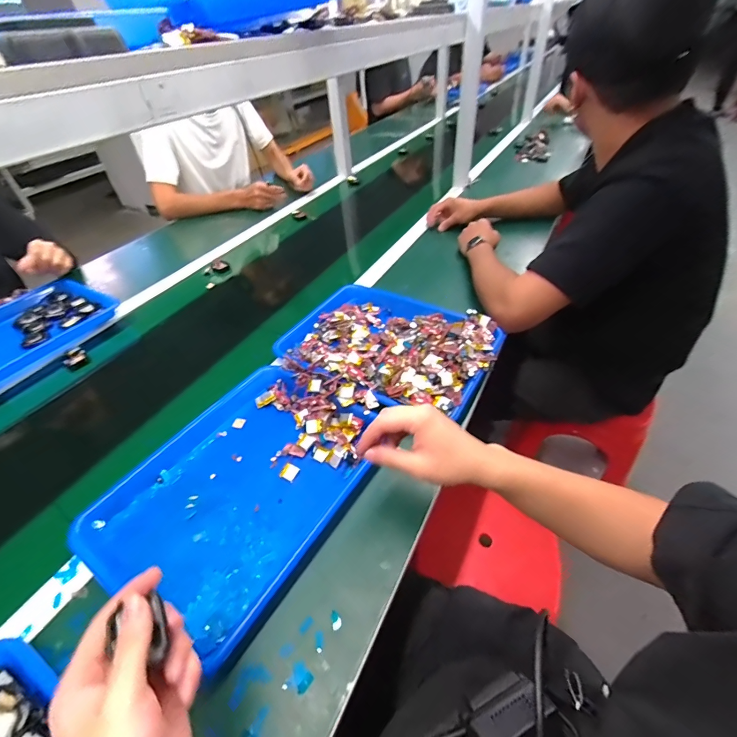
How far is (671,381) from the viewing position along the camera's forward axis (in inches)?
53.05

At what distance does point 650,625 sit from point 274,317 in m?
1.40

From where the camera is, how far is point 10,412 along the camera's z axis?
0.61 meters

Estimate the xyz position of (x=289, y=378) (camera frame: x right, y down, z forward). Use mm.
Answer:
(-121, 16, 578)

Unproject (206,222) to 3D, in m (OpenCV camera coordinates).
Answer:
(-0.502, -0.454, 1.162)

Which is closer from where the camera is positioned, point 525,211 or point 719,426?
point 525,211

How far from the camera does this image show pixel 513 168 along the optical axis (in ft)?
4.50

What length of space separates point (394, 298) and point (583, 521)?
0.48 metres

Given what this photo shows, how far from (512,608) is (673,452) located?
116.1 centimetres

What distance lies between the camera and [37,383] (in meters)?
0.65

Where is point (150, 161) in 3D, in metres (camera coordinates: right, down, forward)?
(-0.635, -0.601, 1.088)

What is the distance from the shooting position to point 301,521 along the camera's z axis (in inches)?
17.34

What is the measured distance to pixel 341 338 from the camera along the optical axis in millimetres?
655

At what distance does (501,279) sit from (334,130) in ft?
2.94

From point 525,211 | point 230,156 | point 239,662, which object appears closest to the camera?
point 239,662

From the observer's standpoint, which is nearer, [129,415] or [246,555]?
[246,555]

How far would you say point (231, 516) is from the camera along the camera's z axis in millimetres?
444

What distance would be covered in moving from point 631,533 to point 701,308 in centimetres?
67.2

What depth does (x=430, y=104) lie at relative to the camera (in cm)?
207.0

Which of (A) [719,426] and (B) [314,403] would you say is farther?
(A) [719,426]

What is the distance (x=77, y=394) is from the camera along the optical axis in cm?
111.3

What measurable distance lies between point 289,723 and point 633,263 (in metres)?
0.88

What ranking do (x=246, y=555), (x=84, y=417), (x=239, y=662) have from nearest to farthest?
(x=239, y=662) < (x=246, y=555) < (x=84, y=417)
